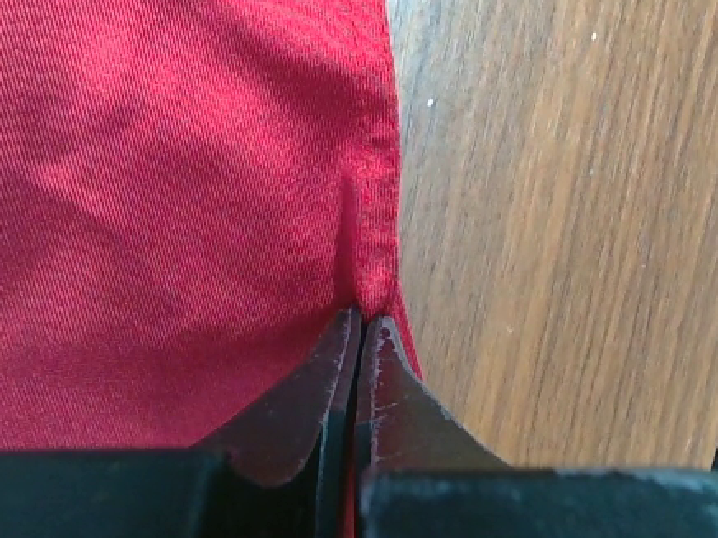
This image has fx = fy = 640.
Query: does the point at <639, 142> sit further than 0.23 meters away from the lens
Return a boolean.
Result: False
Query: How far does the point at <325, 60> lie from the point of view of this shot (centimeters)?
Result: It's roughly 13 centimeters from the lens.
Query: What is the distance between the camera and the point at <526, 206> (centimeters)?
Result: The camera is 16 centimeters from the point at <526, 206>.
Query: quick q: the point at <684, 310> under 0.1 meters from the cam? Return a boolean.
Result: False
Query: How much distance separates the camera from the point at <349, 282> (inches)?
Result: I'd say 6 inches.
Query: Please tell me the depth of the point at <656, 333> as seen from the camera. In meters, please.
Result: Its depth is about 0.19 meters.
